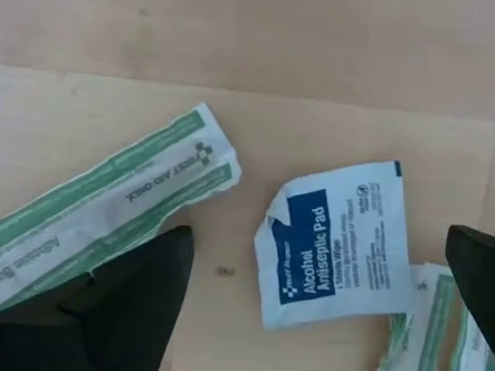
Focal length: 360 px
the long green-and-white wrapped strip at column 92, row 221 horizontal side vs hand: Left.
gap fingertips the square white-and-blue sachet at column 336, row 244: 0.8 cm.
